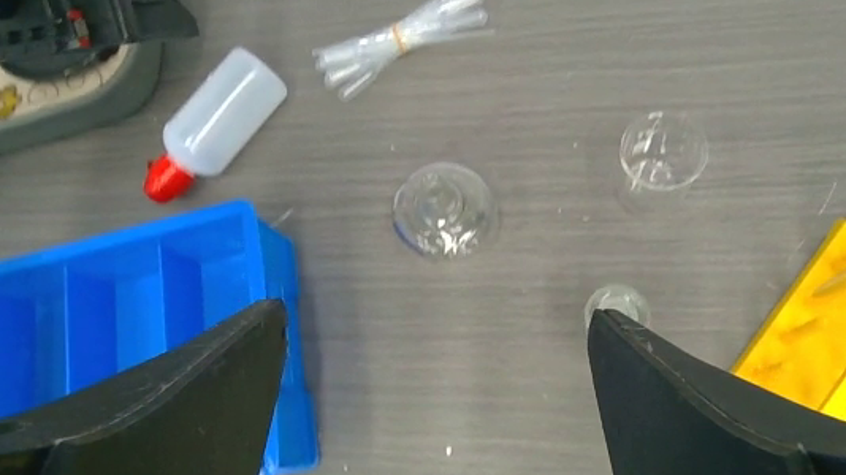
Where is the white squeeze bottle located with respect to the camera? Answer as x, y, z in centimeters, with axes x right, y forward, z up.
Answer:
(-17.2, 51.9, 13.2)
